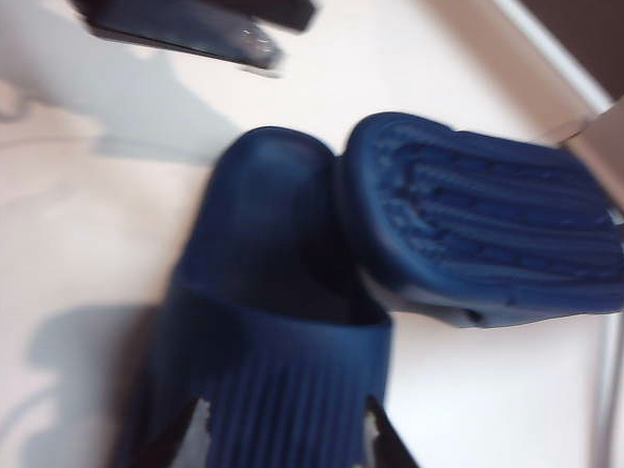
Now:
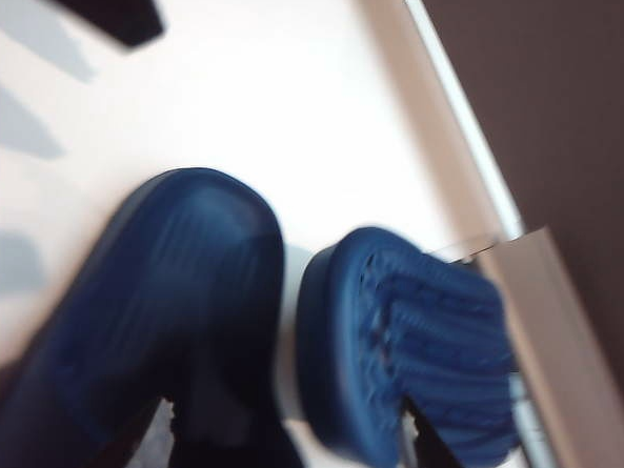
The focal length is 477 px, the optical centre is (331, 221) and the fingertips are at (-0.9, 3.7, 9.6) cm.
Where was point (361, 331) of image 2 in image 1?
[381, 185]
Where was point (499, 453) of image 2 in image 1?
[609, 295]
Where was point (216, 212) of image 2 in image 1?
[281, 160]
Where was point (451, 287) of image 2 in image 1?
[501, 155]
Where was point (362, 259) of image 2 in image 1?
[373, 133]
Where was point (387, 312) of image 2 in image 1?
[410, 172]
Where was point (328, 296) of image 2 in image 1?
[349, 166]
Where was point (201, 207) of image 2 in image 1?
[267, 159]
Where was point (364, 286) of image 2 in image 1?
[379, 153]
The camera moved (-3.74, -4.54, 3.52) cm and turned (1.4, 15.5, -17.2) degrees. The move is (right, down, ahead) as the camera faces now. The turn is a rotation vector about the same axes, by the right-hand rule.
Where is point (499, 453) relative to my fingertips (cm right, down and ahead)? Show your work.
Match in image 1: (609, 295)
Lens distortion: small
Corrected for the turn = (609, 295) rotated by (-1.4, -15.5, 17.2) degrees = (428, 352)
Shift in y = 352 - 453 = -101 px
Pixels from centre = 352 - 221 = 131 px
Depth = (focal length · move down - pixels from centre · move ahead) / shift = (477 · (-4.54) - 131 · 3.52) / (-101) = (-2165.58 - 461.12) / (-101) = -2626.7 / (-101) = 26.0 cm
Right of the camera = (x - centre x) · depth / focal length = (499 - 331) · 26.0 / 477 = 9.2 cm
Down from the camera = (y - centre y) · depth / focal length = (453 - 221) · 26.0 / 477 = 12.6 cm
Offset = (right, down, depth) - fingertips = (9.2, 12.6, 26.0) - (-0.9, 3.7, 9.6) = (10.1, 8.9, 16.4) cm
Between the fingers? no
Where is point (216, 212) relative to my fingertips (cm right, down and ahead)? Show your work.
Match in image 1: (281, 160)
Lens distortion: small
Corrected for the turn = (281, 160) rotated by (-1.4, -15.5, 17.2) degrees = (166, 135)
Shift in y = 135 - 212 = -77 px
Pixels from centre = 135 - 221 = -86 px
Depth = (focal length · move down - pixels from centre · move ahead) / shift = (477 · (-4.54) - (-86) · 3.52) / (-77) = (-2165.58 - (-302.72)) / (-77) = -1862.86 / (-77) = 24.2 cm
Right of the camera = (x - centre x) · depth / focal length = (216 - 331) · 24.2 / 477 = -5.8 cm
Down from the camera = (y - centre y) · depth / focal length = (212 - 221) · 24.2 / 477 = -0.5 cm
Offset = (right, down, depth) - fingertips = (-5.8, -0.5, 24.2) - (-0.9, 3.7, 9.6) = (-4.9, -4.2, 14.6) cm
Between the fingers? no
